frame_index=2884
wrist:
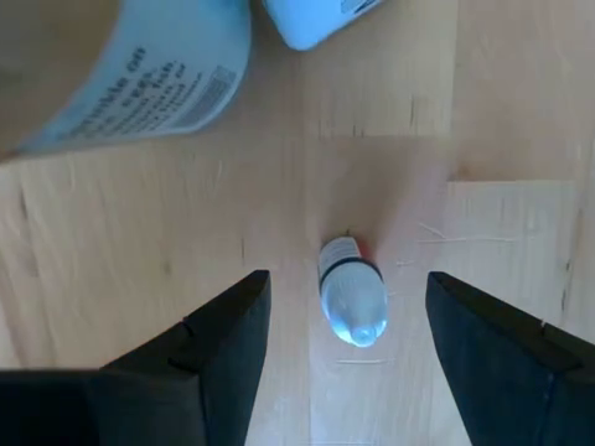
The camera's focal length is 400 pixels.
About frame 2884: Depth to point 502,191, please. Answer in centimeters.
13.1
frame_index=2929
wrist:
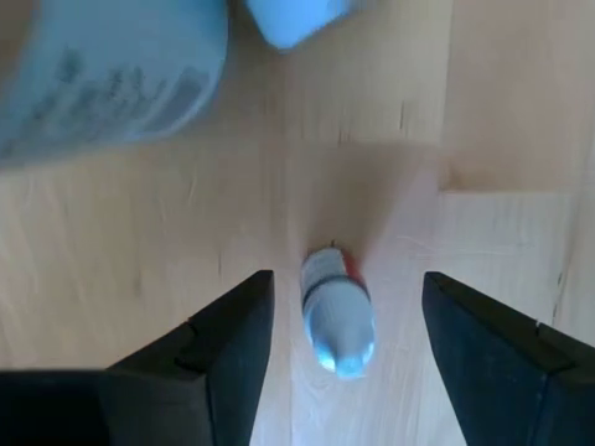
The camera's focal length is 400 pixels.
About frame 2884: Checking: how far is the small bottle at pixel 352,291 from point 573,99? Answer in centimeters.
9.5
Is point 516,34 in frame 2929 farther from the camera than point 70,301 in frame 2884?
no
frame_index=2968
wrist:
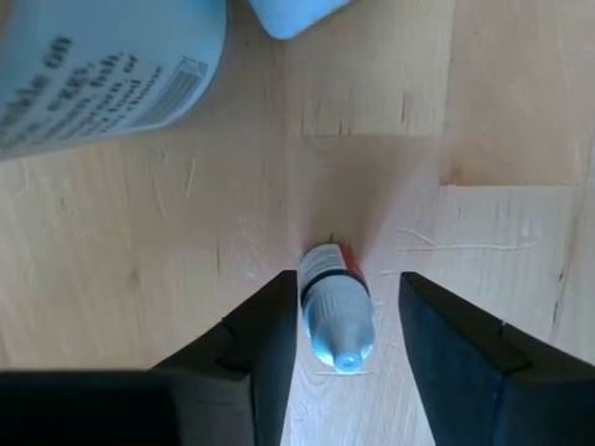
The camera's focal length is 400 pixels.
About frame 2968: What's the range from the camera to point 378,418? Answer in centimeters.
14.7
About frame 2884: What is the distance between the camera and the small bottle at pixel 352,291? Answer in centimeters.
10.4
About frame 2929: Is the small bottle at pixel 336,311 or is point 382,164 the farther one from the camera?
point 382,164
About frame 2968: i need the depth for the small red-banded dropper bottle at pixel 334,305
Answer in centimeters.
9.5
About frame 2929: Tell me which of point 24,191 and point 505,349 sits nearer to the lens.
point 505,349
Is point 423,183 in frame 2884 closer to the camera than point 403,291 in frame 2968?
no
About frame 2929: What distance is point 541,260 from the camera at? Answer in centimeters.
13.0
